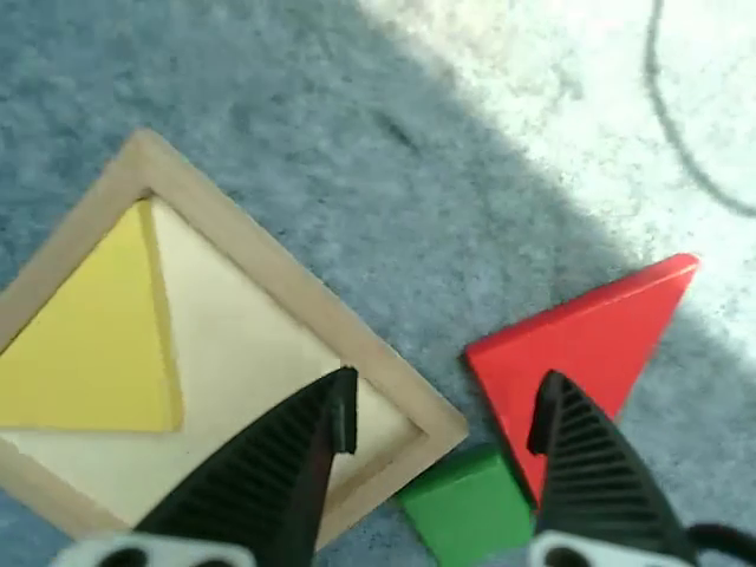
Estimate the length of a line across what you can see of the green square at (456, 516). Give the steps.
True size ≈ 3.5 cm
Edge pixels: (421, 537), (515, 483)
Size in the image = √((515 − 421)² + (537 − 483)²) = 108 px
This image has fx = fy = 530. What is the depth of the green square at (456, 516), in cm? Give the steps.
Depth = focal length × true size ÷ size in the image = 530 × 3.5 ÷ 108 = 17.2 cm
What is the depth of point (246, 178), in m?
0.143
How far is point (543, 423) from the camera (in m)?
0.113
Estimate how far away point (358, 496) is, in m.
0.169
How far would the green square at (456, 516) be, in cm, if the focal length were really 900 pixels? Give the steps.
Depth = focal length × true size ÷ size in the image = 900 × 3.5 ÷ 108 = 29.2 cm
